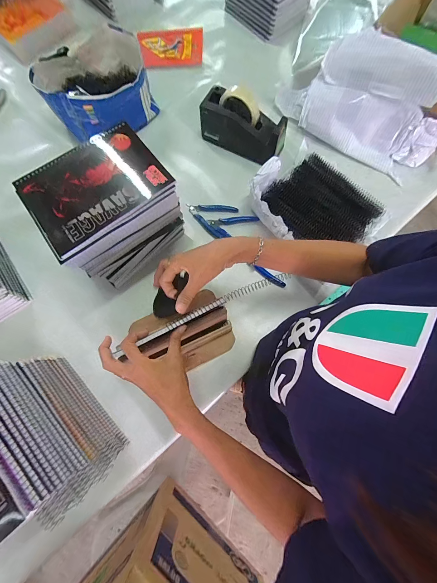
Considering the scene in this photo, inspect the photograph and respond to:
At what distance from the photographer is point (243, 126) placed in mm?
561

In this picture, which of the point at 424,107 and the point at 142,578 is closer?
the point at 142,578

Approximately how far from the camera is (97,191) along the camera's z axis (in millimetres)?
377

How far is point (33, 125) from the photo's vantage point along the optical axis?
64.8 centimetres

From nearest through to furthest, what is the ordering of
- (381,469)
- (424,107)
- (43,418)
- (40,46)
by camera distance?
1. (381,469)
2. (43,418)
3. (424,107)
4. (40,46)

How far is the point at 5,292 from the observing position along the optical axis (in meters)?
0.482

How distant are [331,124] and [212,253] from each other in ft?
1.630

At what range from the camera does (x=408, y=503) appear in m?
0.154

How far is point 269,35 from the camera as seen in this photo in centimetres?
69.8

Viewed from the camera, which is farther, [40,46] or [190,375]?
[40,46]

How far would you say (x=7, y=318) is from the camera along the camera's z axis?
52.6cm

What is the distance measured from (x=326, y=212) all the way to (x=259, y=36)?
577 mm

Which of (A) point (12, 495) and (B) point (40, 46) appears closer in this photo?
(A) point (12, 495)

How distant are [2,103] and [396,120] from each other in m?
0.942

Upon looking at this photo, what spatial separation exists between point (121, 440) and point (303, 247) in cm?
46.9

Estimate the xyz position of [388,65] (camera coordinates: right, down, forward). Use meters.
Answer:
(0.340, -0.452, 0.506)

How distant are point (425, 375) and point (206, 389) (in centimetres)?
37.8

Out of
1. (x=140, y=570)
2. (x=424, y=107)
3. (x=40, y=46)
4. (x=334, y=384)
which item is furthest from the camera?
(x=40, y=46)

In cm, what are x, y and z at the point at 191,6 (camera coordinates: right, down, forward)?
(-8.0, -85.6, 76.0)

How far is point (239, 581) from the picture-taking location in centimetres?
53.4

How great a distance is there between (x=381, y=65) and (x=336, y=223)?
0.319 metres

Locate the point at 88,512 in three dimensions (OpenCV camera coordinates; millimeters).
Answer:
(-226, 385, 441)

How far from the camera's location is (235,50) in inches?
27.16
